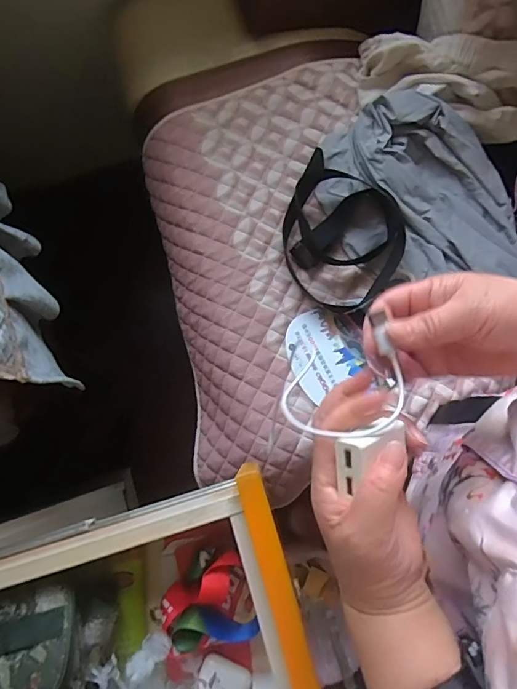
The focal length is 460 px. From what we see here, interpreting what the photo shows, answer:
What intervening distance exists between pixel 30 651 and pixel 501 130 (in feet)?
3.072

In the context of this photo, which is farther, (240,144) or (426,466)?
(240,144)

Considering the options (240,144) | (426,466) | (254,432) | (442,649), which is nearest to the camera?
(442,649)

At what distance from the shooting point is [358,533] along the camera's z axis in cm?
24.8

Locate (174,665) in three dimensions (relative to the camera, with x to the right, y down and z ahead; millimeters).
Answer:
(-88, 338, 481)

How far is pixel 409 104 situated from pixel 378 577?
2.290ft

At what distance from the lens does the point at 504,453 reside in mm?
308

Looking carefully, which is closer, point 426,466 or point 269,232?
point 426,466

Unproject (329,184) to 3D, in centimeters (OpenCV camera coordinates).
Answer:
(11.6, -26.2, 74.8)

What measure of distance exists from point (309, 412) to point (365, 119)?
471 mm

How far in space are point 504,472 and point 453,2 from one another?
0.732 m

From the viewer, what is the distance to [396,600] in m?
0.271

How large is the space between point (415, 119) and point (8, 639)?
82.9 cm

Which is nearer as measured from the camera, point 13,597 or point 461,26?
point 13,597

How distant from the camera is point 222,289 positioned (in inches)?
28.83

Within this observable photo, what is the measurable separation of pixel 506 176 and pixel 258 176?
1.378 feet

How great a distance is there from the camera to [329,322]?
72.4 centimetres

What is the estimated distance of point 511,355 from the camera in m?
0.292

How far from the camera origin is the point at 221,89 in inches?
32.49

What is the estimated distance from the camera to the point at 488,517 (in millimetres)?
274

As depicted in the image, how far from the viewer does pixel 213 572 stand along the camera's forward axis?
0.456 meters

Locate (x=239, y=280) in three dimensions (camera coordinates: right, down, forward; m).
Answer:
(-0.030, -0.101, 0.728)

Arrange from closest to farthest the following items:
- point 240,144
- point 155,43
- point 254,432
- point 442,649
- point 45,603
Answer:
1. point 442,649
2. point 45,603
3. point 254,432
4. point 240,144
5. point 155,43
